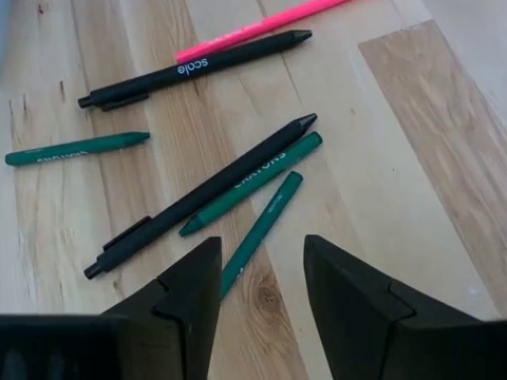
If someone looked at this image through the back of the sheet, on which side of the black pen located at [121, 94] would they see the longer green crayon located at [310, 143], right or left?
[a] left
[b] right
[a]
If the black pen located at [121, 94] were pushed straight toward the longer green crayon located at [310, 143], which way would it move from the camera's view, left or right?
[a] right
[b] left
[a]
